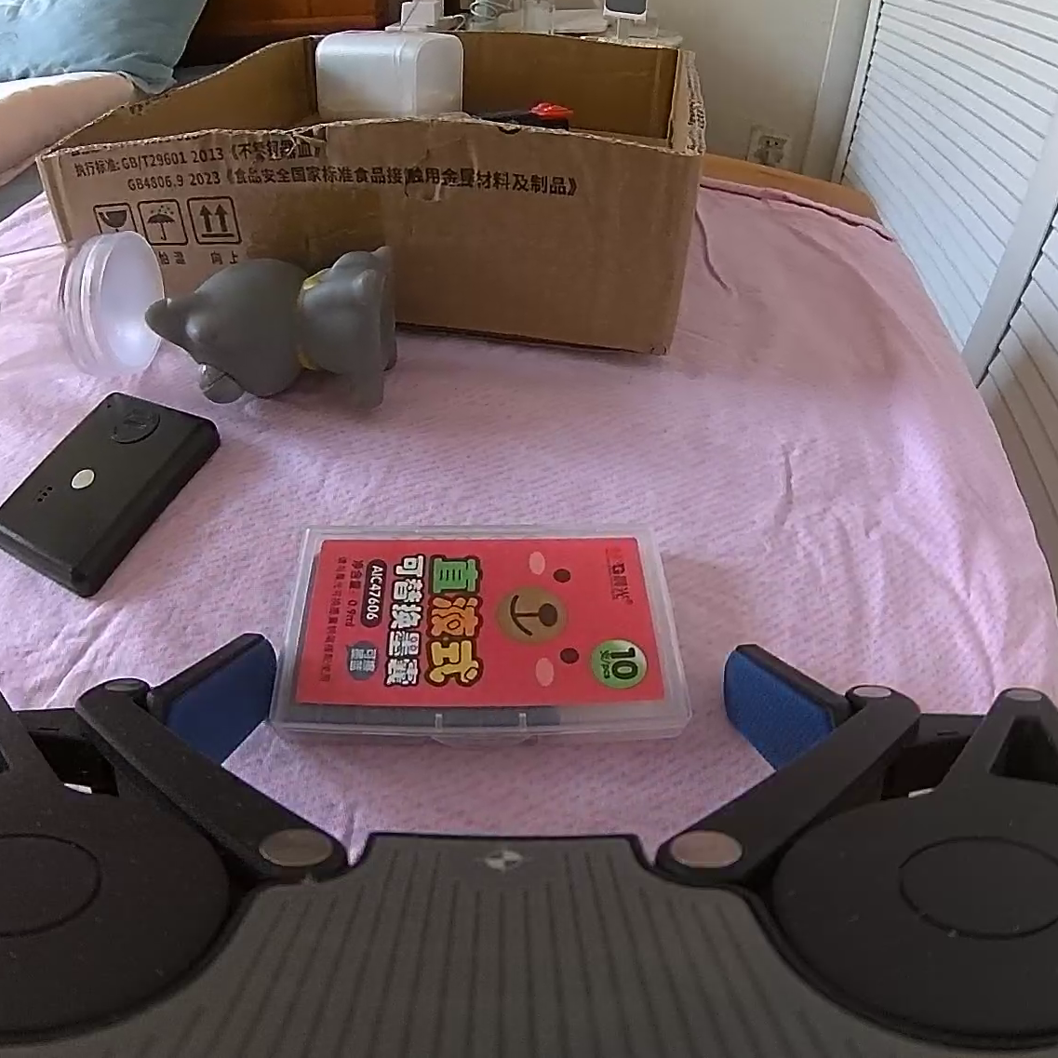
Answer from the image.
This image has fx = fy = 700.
[request] Length of the straight line joining the grey toy animal at (264, 320) and the plastic case at (456, 636) in inches? Digits only.
[reply] 4.3
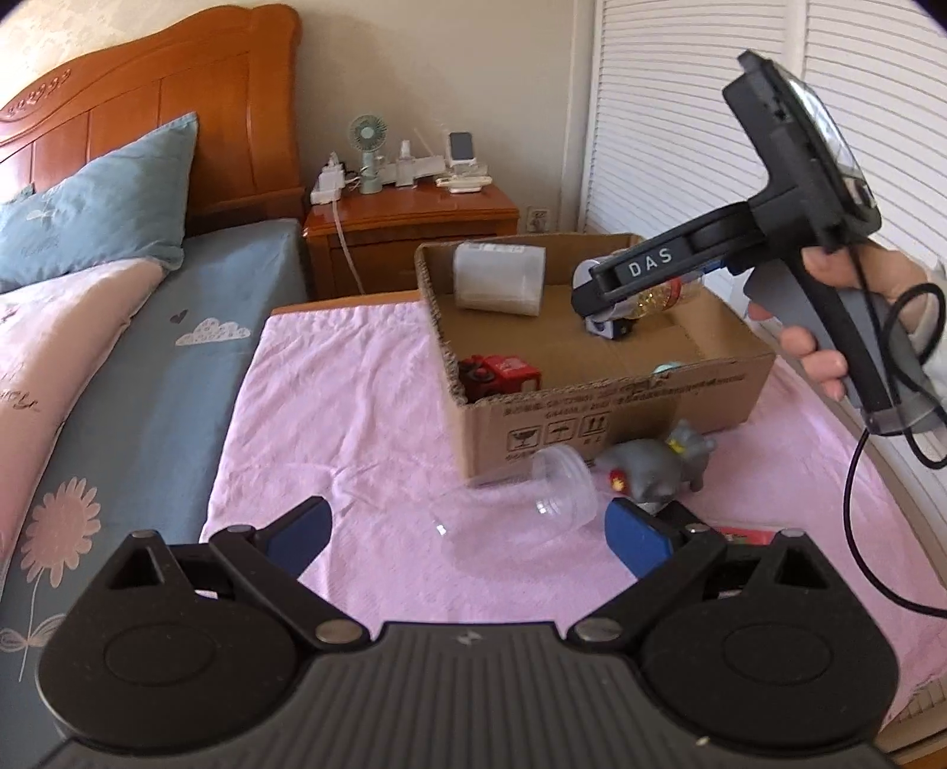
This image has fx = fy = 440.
[request] Length of the straight line joining the white container at (495, 276) and the grey toy animal at (652, 471) in inches? Digits only.
[reply] 9.2
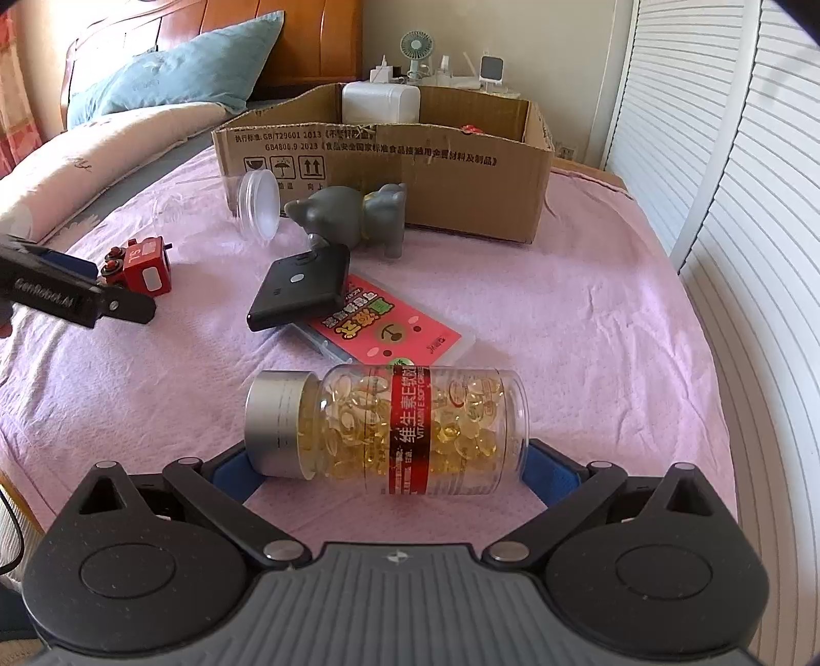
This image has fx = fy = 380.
[request] Length of the straight line joining the blue pillow at (220, 65) and the grey toy at (337, 213) in inches? Digits only.
[reply] 40.9
